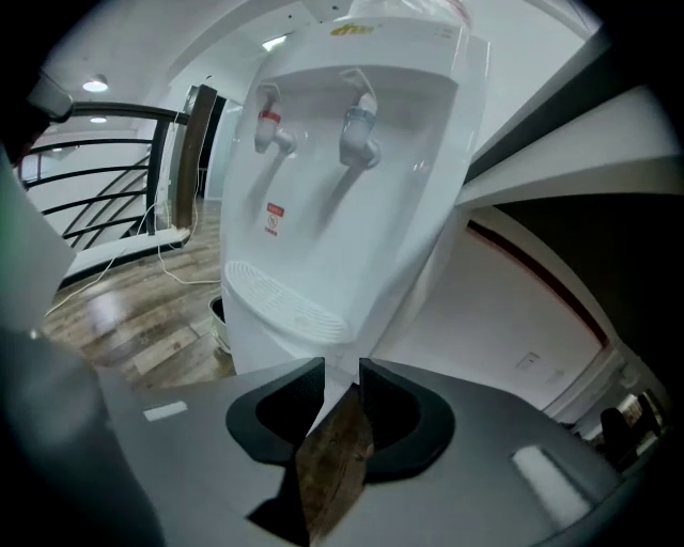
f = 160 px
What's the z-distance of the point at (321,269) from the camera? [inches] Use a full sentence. In camera coordinates, the point at (321,269) has a depth of 8 in.
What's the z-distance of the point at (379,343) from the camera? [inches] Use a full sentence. In camera coordinates, the point at (379,343) has a depth of 7 in.
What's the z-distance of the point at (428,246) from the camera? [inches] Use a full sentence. In camera coordinates, the point at (428,246) has a depth of 5 in.
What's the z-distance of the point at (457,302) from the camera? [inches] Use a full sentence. In camera coordinates, the point at (457,302) has a depth of 16 in.
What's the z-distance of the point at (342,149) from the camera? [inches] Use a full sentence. In camera coordinates, the point at (342,149) has a depth of 4 in.
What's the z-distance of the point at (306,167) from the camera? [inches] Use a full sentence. In camera coordinates, the point at (306,167) has a depth of 7 in.
